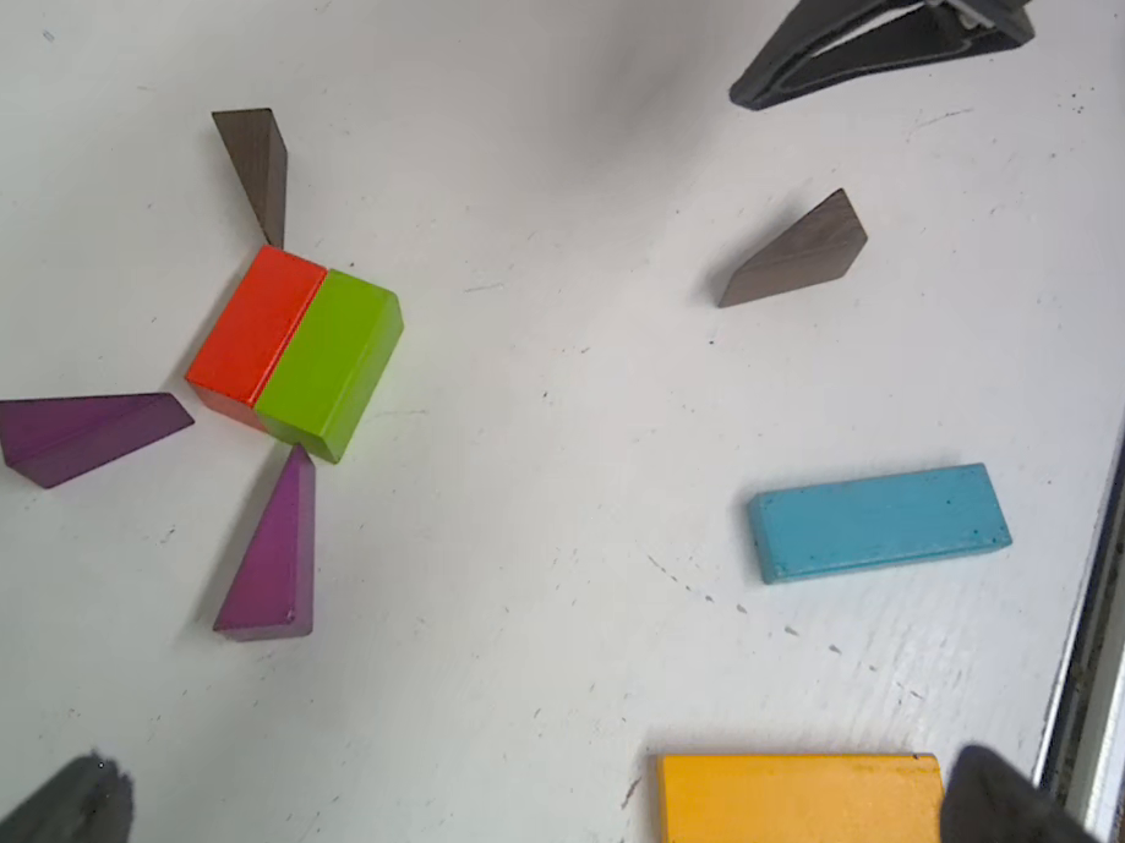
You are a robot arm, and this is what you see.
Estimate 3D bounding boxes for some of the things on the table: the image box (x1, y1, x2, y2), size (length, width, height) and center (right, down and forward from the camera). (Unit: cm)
- purple triangular block: [214, 447, 316, 641]; [5.9, 2.5, 2.9]; [-9.4, 4.1, 29.5] cm
- green block: [255, 270, 403, 462]; [6.2, 3.3, 3.0]; [-8.7, -1.9, 31.7] cm

